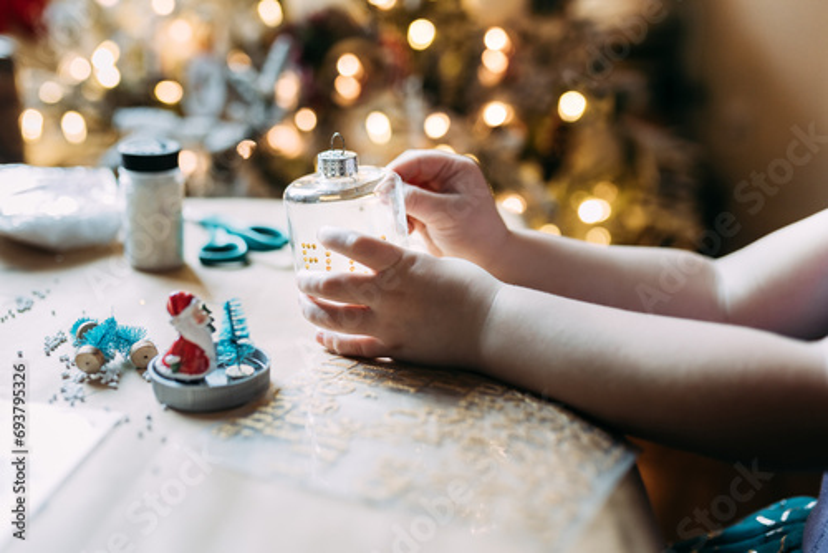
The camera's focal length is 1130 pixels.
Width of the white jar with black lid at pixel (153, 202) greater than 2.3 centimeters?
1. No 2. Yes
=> 2. Yes
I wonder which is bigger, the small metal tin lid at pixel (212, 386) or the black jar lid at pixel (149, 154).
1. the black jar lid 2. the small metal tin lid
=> 2. the small metal tin lid
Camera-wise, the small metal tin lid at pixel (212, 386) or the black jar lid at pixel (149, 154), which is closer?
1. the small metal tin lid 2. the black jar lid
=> 1. the small metal tin lid
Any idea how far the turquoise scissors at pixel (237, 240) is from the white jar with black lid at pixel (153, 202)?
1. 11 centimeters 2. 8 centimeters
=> 2. 8 centimeters
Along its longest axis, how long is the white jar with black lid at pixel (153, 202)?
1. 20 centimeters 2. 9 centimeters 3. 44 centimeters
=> 2. 9 centimeters
